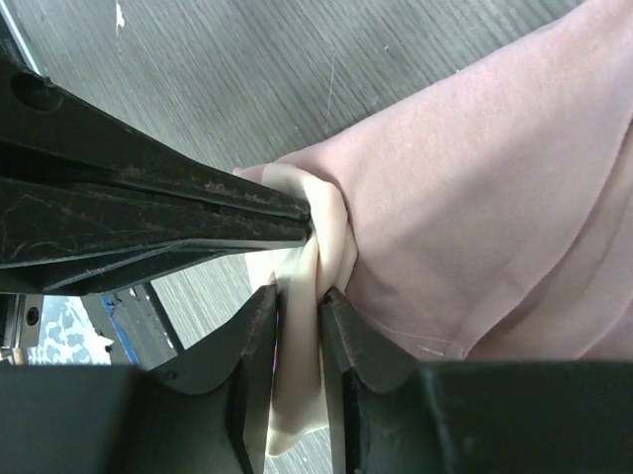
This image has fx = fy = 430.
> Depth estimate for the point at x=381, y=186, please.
About 12.5 cm from the camera.
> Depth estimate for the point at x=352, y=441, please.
About 6.7 cm from the camera.
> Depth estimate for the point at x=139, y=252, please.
About 11.8 cm from the camera.
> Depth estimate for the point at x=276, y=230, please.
About 12.6 cm from the camera.
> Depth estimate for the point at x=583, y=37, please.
About 8.8 cm from the camera.
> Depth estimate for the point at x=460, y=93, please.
About 10.7 cm from the camera.
